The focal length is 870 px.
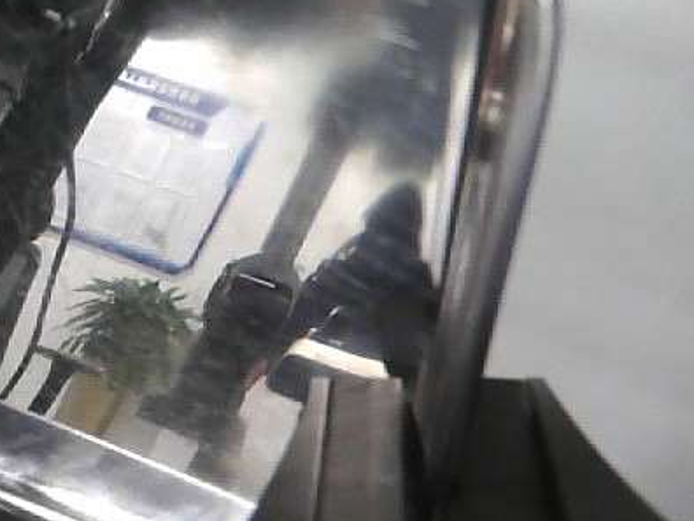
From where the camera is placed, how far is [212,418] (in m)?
0.173

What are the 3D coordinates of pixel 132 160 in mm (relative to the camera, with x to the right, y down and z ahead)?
(-44, -21, 185)

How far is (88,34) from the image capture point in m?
0.192

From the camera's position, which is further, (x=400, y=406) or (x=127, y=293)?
(x=127, y=293)

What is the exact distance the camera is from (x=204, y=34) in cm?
17.8

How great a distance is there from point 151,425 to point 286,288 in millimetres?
39

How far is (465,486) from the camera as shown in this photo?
0.305 ft

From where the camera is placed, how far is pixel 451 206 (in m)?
0.154

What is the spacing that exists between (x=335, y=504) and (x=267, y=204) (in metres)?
0.085

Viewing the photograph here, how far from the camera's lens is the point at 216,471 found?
0.172m

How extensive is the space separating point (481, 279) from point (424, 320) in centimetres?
1.6

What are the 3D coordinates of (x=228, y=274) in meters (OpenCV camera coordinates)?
(-0.023, 0.003, 0.170)

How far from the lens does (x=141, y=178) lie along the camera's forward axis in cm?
17.9

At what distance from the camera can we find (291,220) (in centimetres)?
16.6

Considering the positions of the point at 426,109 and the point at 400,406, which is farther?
the point at 426,109

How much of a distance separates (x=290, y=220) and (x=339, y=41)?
0.115 feet

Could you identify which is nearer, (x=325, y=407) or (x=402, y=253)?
(x=325, y=407)

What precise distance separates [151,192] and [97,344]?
3.3 cm

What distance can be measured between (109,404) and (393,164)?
0.243ft

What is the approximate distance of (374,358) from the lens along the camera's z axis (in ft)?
0.519

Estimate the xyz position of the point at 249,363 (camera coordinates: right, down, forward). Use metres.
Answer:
(-0.018, 0.020, 0.170)
